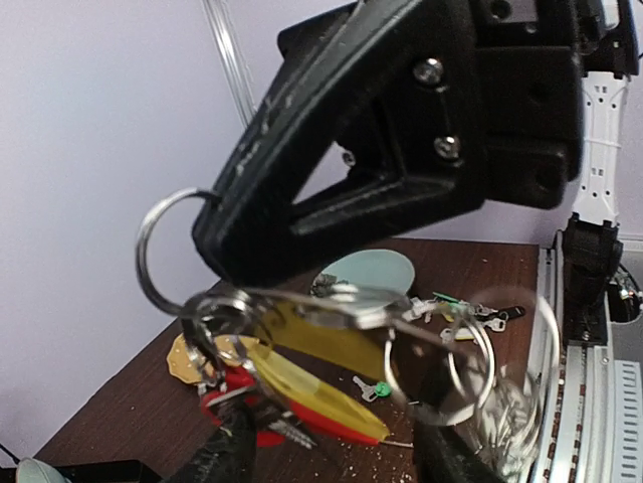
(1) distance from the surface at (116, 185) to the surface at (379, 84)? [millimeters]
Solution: 698 millimeters.
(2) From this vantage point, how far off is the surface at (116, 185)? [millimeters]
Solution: 587 millimeters.
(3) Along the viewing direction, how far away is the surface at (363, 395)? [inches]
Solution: 16.6 inches.
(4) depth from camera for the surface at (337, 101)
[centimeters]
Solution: 6.1 centimeters.
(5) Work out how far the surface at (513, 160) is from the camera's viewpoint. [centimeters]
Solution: 8.4 centimeters.
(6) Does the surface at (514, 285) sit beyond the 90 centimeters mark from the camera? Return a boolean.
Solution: False
